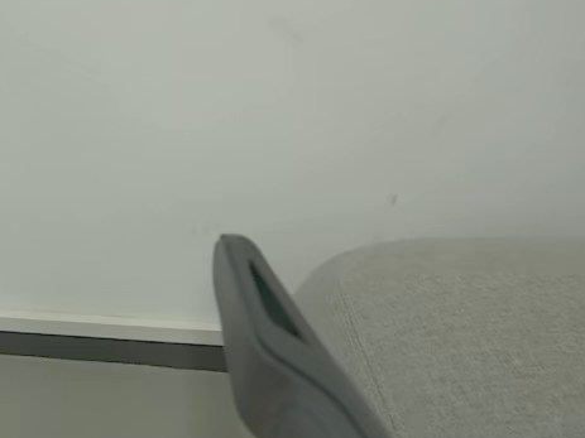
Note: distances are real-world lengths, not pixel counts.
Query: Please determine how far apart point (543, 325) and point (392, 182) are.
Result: About 13.6 inches, straight-line.
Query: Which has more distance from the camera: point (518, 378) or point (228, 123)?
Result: The farther one is point (228, 123).
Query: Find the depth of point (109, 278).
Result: 28.6 inches.
